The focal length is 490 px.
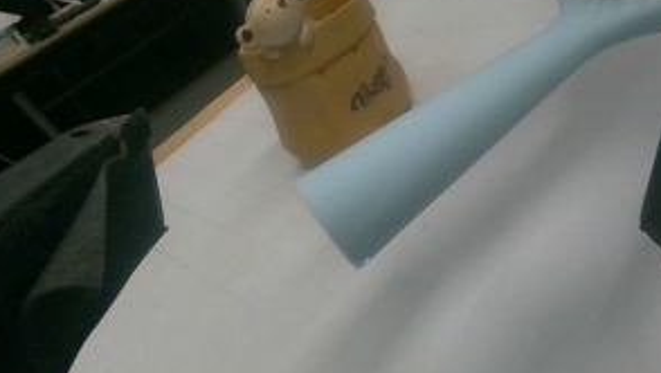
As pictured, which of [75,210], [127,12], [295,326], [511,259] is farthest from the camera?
[127,12]

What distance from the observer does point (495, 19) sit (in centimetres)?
33.0

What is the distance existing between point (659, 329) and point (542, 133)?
0.109 m

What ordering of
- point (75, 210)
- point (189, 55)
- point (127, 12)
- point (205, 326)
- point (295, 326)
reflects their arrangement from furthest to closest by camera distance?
1. point (189, 55)
2. point (127, 12)
3. point (205, 326)
4. point (295, 326)
5. point (75, 210)

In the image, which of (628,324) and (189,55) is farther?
(189,55)

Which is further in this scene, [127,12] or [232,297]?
[127,12]

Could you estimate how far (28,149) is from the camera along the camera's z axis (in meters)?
1.493

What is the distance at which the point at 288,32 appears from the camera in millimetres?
230

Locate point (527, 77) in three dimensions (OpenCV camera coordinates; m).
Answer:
(0.055, -0.030, 0.130)

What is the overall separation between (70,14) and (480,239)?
1419 millimetres

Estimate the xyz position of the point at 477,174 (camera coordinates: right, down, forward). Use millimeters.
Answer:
(69, -6, 222)

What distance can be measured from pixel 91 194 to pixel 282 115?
0.658 ft

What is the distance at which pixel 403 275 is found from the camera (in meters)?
0.199

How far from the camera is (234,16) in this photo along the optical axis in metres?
1.779

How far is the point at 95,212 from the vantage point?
7.4 cm

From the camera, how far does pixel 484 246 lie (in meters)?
0.189

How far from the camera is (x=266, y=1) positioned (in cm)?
22.5

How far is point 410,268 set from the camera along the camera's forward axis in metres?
0.200

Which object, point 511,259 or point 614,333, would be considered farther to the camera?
point 511,259

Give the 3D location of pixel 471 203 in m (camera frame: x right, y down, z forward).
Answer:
(0.062, 0.007, 0.210)

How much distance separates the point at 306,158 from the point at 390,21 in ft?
0.667

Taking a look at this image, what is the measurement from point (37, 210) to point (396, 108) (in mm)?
231

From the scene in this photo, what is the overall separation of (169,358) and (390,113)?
0.540 ft
